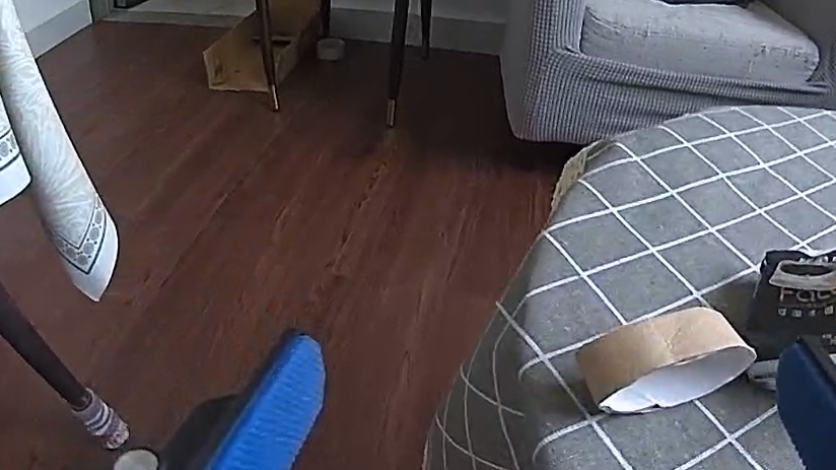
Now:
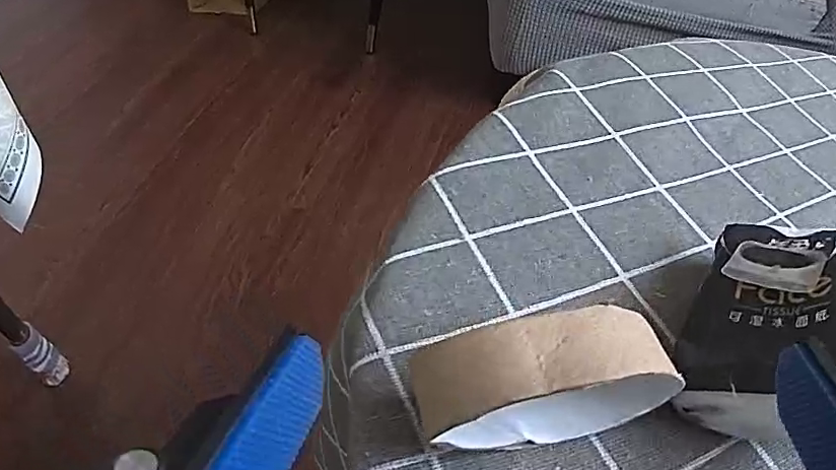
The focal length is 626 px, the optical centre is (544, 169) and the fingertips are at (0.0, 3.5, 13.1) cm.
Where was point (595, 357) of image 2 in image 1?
[701, 338]
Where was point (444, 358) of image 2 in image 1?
[600, 349]
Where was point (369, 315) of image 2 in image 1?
[525, 333]
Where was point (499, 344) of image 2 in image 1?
[635, 336]
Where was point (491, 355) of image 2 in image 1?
[632, 343]
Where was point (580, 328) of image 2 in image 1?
[687, 321]
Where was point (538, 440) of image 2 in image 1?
[661, 404]
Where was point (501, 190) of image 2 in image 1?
[599, 238]
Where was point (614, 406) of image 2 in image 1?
[709, 376]
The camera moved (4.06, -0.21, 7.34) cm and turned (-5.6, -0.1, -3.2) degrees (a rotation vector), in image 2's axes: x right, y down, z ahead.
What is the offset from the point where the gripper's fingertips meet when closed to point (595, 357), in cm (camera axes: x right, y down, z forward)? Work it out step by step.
Same point in image 1: (701, 338)
Lens distortion: too large to triangulate
Depth ≈ 14.0 cm
Right of the camera ≈ 1.2 cm
Down from the camera ≈ 4.4 cm
Offset = (right, down, depth) - fingertips = (1.2, 4.4, 14.0) - (0.0, 3.5, 13.1) = (1.2, 0.9, 0.9) cm
Would the fingertips close on that exact spot? maybe
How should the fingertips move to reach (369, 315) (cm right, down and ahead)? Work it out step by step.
Same point in image 1: (525, 333)
Lens distortion: small
With the camera's turn undone = (525, 333) rotated by (5.6, 0.1, 3.2) degrees = (519, 268)
Disparity in x = 519 - 369 = 150 px
Pixels from centre = 519 - 544 = -25 px
Depth = (focal length × move right - pixels from centre × move ahead) / disparity = (626 × 4.06 - (-25) × 7.34) / 150 = (2541.56 - (-183.5)) / 150 = 2725.06 / 150 = 18.2 cm
Right of the camera ≈ -5.3 cm
Down from the camera ≈ 4.4 cm
Offset = (right, down, depth) - fingertips = (-5.3, 4.4, 18.2) - (0.0, 3.5, 13.1) = (-5.3, 0.9, 5.1) cm
Would the fingertips close on that exact spot? no
